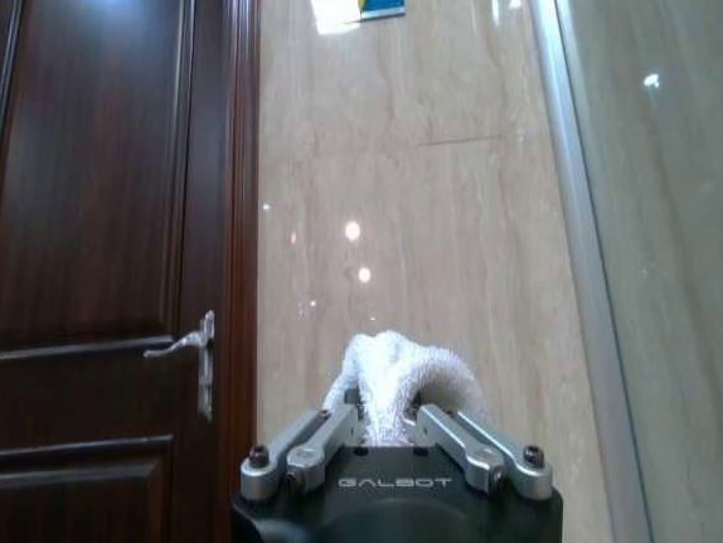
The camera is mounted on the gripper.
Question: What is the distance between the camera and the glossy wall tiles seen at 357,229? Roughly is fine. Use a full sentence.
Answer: The glossy wall tiles seen at 357,229 lies at roughly 69 cm from the camera.

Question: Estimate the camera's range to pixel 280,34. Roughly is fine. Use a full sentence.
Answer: The camera is separated from pixel 280,34 by 79 cm.

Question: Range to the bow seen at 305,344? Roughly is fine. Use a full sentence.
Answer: This image doesn't seem to have a bow in it.

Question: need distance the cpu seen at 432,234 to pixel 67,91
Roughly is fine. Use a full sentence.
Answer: This photo doesn't show any cpu.

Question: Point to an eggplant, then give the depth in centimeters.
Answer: I don't see any eggplant in this image.

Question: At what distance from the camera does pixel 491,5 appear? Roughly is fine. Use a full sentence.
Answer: From the viewpoint of this photo, pixel 491,5 is 77 cm away.

